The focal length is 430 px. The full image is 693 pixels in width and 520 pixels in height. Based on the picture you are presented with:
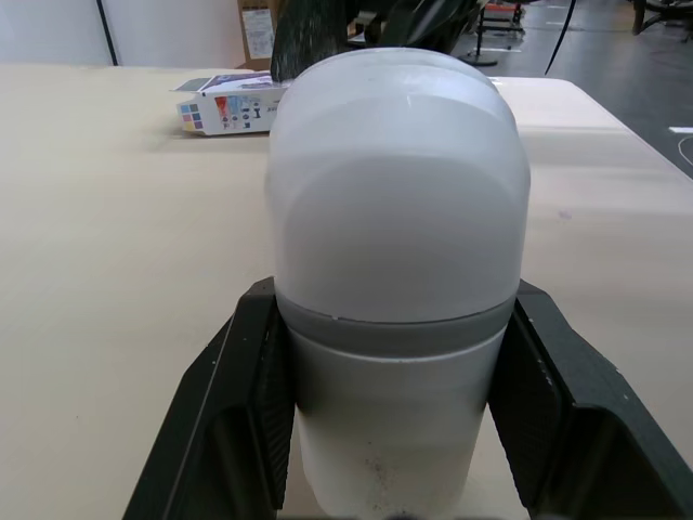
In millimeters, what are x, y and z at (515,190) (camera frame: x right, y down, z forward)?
(25, -10, 63)

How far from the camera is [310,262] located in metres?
0.063

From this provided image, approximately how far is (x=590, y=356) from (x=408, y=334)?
0.028 metres

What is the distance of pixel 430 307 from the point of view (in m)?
0.062

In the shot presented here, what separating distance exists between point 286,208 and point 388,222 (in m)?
0.016

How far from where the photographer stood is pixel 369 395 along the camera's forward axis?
69mm

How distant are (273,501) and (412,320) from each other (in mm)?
38

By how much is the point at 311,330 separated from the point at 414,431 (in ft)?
0.086

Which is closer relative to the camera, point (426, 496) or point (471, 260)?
point (471, 260)

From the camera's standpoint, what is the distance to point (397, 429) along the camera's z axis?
7.3cm

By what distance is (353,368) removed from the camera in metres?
0.067

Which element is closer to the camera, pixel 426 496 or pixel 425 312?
pixel 425 312

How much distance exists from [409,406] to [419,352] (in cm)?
1.2

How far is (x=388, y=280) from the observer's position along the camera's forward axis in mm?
61

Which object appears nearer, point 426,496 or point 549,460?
point 549,460

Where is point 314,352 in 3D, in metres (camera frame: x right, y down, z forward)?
(-0.005, 0.015, 0.069)

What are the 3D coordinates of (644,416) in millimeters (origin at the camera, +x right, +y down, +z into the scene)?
(42, 22, 59)

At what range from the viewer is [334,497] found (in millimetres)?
92

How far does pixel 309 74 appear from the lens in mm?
75

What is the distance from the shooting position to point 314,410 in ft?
0.261
